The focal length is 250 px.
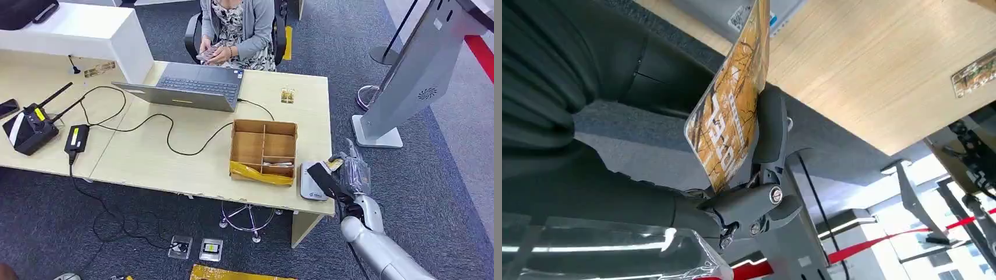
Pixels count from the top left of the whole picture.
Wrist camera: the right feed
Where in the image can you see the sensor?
[706,8]

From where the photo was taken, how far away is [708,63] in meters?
1.157

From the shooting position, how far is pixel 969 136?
1555 millimetres

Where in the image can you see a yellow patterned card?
(733, 111)

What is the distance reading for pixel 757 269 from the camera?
2.984 feet
